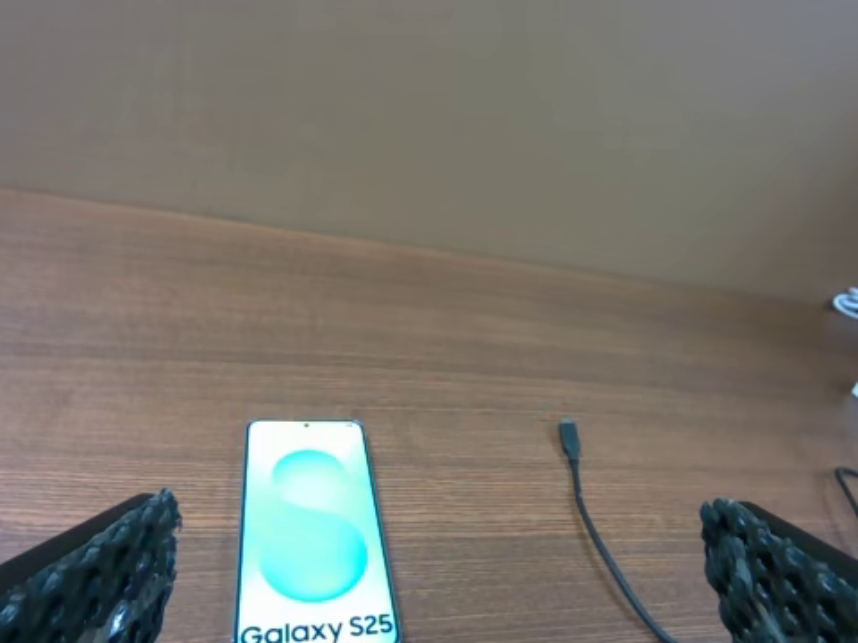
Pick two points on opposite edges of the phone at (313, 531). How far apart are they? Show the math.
Real size ≈ 6.7 cm
Edges: (242, 531), (381, 531)
Size in the image = 381 − 242 = 139 px
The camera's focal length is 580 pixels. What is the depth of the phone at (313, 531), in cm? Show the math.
Depth = focal length × real size / size in the image = 580 × 6.7 / 139 = 28.0 cm
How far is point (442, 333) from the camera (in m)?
0.498
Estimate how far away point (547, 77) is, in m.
0.574
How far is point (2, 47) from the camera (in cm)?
47.0
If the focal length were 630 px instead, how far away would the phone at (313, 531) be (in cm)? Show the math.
Depth = focal length × real size / size in the image = 630 × 6.7 / 139 = 30.4 cm
